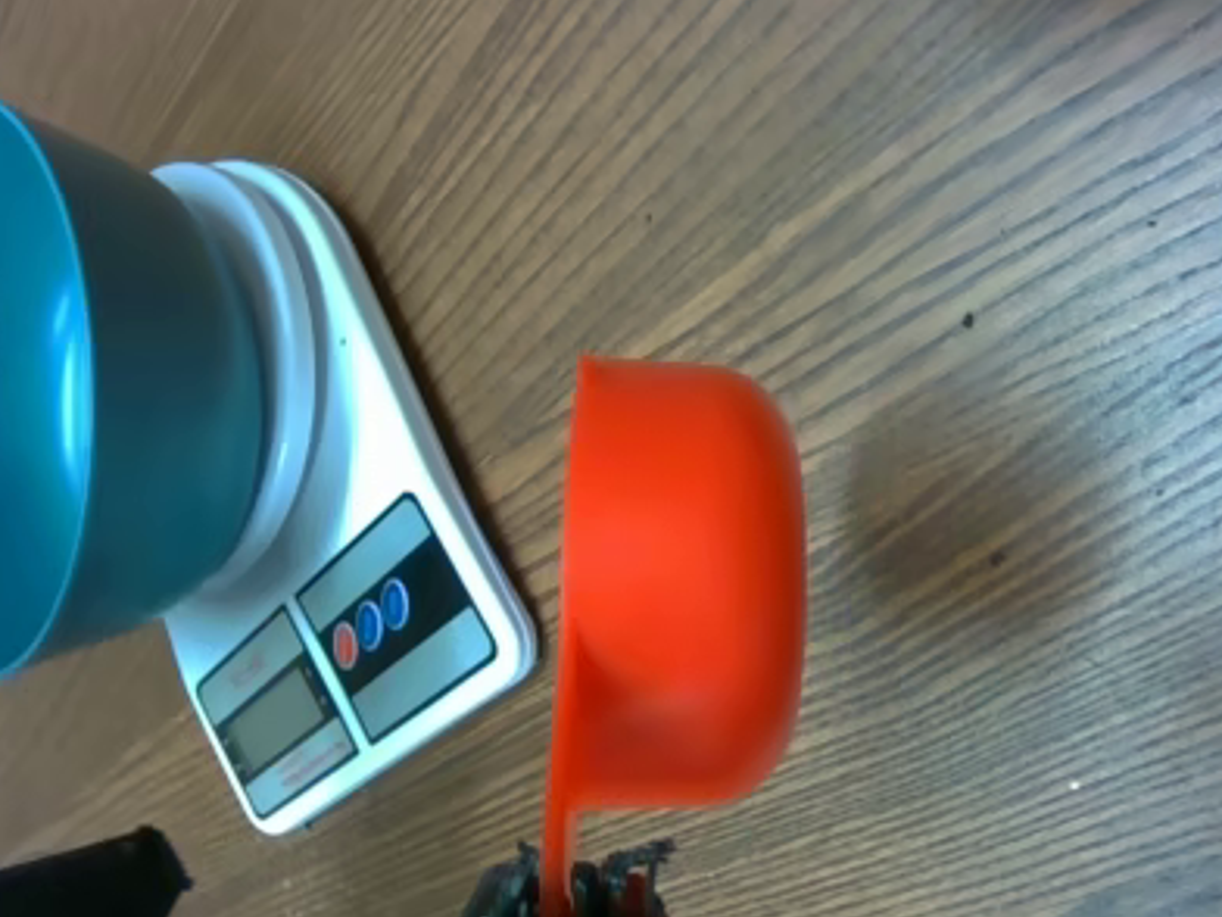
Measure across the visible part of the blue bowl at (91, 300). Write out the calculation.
True size ~ 13.3 cm
Edges: (63, 135), (63, 647)
Size in pixels = 647 - 135 = 512 px
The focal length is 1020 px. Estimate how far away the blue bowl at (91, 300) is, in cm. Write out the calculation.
Distance = focal length * true size / size in pixels = 1020 * 13.3 / 512 = 26.5 cm
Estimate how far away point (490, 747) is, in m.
0.31
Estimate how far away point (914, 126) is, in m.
0.22
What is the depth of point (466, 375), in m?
0.31
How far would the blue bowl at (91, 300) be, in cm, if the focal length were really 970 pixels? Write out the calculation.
Distance = focal length * true size / size in pixels = 970 * 13.3 / 512 = 25.2 cm
